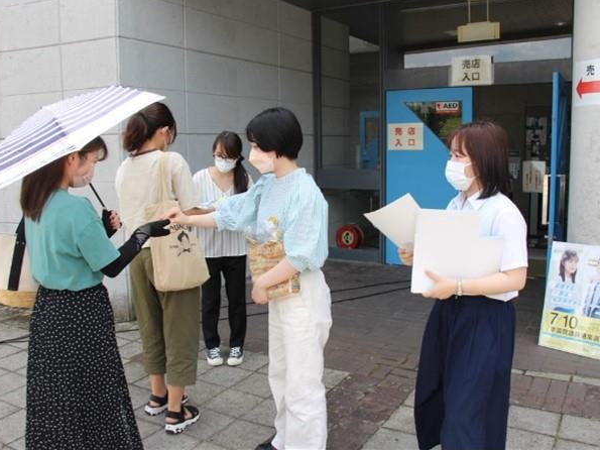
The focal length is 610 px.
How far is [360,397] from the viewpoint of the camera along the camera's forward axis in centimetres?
388

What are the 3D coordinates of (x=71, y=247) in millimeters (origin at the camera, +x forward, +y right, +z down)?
(2492, -937, 93)

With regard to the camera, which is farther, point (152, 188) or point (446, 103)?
point (446, 103)

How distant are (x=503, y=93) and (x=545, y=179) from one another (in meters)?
4.92

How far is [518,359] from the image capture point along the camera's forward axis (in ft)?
14.6

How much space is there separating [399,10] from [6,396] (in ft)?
20.0

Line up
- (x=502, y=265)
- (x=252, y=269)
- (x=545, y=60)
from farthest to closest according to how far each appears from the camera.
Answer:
(x=545, y=60) → (x=252, y=269) → (x=502, y=265)

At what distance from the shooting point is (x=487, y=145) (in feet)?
7.94

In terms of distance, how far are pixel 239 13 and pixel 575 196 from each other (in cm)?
405

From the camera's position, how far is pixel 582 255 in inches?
180

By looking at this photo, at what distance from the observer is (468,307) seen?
97.6 inches

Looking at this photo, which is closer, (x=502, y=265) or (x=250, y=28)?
(x=502, y=265)

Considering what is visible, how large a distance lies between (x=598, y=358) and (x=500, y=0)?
15.0 ft

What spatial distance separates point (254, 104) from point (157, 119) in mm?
3805

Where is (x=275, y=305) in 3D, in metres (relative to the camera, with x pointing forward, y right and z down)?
(2.91, -0.12, 0.38)

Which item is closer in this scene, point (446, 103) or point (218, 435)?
point (218, 435)

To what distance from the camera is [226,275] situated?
4.52 m

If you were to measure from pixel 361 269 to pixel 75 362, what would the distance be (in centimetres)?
532

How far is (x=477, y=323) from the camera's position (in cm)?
246

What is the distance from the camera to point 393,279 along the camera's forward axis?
705cm

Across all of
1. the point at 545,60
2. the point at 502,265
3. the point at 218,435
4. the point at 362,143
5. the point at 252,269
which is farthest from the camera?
the point at 362,143

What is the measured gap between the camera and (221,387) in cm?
410

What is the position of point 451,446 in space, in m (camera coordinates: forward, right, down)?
(2.45, 0.61, 0.89)
